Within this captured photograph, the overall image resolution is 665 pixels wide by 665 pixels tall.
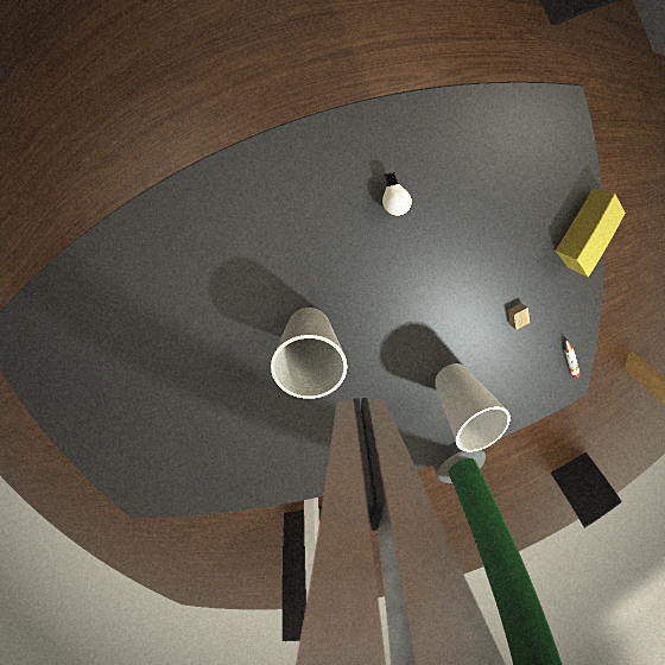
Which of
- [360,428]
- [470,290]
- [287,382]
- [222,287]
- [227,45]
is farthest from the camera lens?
[227,45]

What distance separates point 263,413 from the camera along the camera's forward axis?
15.23 inches

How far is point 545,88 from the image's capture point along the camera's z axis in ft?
0.71

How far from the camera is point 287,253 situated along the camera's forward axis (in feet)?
0.97

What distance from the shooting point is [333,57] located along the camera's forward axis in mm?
748

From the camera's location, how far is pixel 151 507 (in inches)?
19.58

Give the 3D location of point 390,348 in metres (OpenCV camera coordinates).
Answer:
(0.067, 0.019, 0.355)

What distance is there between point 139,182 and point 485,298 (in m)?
1.16

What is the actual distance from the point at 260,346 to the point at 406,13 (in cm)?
125.1

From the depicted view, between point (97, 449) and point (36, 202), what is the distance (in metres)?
1.25

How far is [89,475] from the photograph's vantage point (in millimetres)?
452

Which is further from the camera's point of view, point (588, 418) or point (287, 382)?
point (588, 418)

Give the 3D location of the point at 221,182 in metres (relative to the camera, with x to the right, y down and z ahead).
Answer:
(-0.106, -0.144, 0.258)

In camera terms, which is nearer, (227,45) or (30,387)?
(30,387)

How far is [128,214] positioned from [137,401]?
0.26m

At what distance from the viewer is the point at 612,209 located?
0.798 ft

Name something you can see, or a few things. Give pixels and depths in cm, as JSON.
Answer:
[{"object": "cup", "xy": [309, 358], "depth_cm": 32.1}, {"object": "marker", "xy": [571, 359], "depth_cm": 37.3}, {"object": "bulb", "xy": [396, 196], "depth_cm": 25.4}, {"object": "block", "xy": [518, 316], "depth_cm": 33.1}]

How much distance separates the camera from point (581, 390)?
1.409ft
